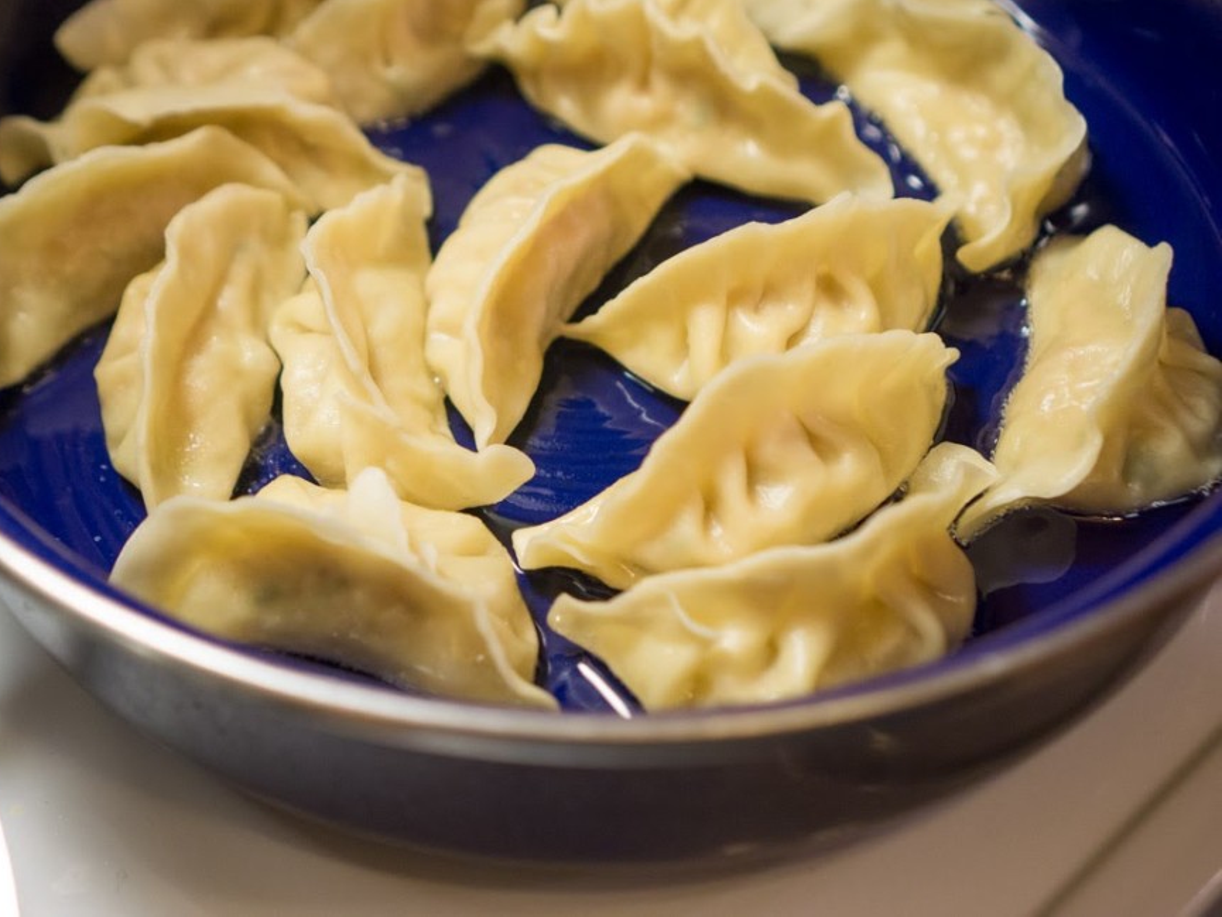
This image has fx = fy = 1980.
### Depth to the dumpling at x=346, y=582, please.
39.2 centimeters

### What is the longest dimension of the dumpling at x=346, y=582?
8.2 centimeters

